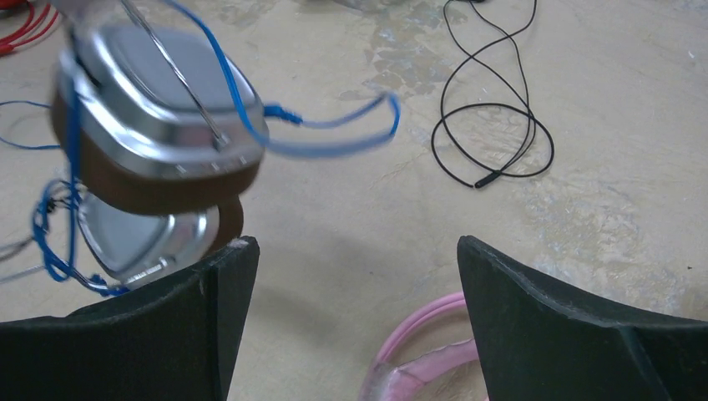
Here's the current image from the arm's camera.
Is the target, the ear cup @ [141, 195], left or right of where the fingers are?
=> Left, judging by the image.
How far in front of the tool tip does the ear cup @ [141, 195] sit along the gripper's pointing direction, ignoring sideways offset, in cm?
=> About 0.7cm along the axis.
